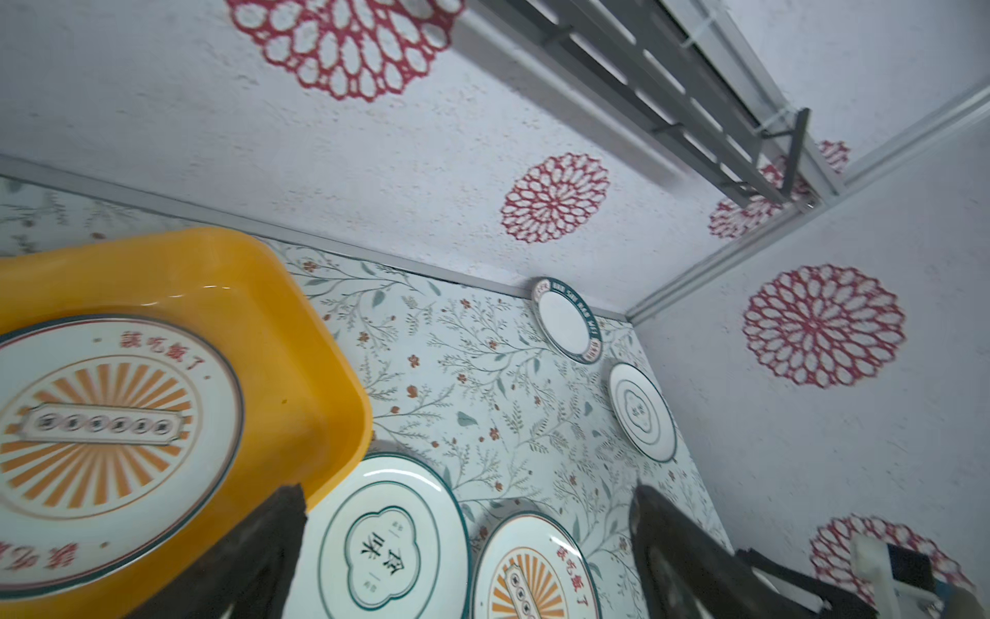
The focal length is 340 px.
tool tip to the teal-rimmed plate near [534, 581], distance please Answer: Approx. 39.1 centimetres
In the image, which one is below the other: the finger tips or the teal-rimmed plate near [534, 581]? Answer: The teal-rimmed plate near [534, 581]
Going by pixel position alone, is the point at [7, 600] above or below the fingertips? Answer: Below
